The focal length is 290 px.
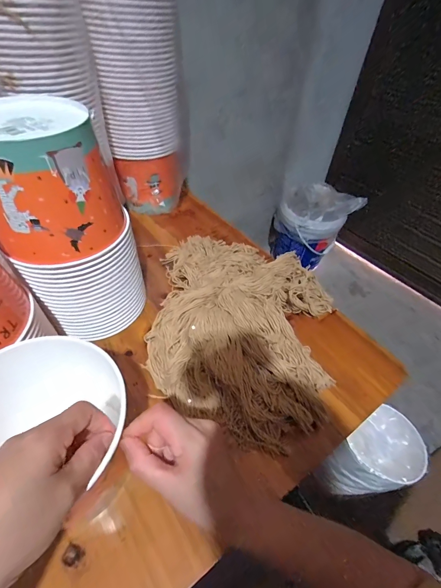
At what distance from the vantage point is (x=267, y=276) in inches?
18.93

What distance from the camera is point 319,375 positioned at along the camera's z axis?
381 millimetres

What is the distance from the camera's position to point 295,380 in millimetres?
366

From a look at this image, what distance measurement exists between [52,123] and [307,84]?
116.3 centimetres

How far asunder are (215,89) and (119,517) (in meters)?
1.621

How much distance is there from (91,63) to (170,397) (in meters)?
0.538

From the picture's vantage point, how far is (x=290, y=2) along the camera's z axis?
99.6 cm

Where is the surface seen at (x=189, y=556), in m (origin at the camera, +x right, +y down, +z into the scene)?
(-0.031, 0.262, 0.289)

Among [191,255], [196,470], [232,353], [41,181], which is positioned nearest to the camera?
[196,470]

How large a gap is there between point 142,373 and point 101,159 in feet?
0.922

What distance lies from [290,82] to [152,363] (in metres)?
1.226

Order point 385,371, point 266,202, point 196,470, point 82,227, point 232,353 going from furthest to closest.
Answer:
1. point 266,202
2. point 385,371
3. point 232,353
4. point 82,227
5. point 196,470

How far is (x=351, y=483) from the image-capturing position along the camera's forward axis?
677mm

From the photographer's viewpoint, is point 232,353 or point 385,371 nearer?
point 232,353

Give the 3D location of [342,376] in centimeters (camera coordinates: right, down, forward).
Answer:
(18.3, 12.4, 43.6)

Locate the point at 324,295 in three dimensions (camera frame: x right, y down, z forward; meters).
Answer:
(0.186, 0.003, 0.518)

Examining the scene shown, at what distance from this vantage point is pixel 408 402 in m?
1.133

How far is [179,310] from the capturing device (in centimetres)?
45.5

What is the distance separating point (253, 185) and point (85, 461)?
1549 millimetres

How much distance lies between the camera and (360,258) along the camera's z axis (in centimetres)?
167.7

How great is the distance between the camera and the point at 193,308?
1.457 ft

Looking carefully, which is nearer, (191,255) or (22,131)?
(22,131)
